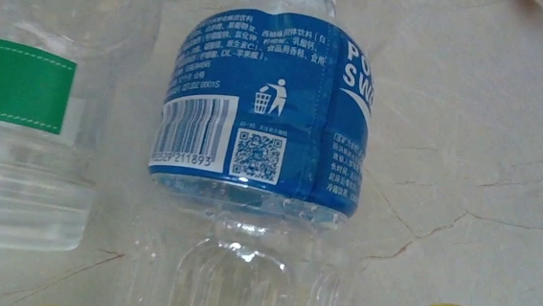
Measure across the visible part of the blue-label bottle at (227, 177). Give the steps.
True size ~ 5.9 cm
Edge pixels: (150, 167), (358, 196)
Apparent size = sqrt((358 - 150)**2 + (196 - 167)**2) = 210 px
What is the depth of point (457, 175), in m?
0.19
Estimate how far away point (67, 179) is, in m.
0.10
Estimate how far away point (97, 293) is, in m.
0.13
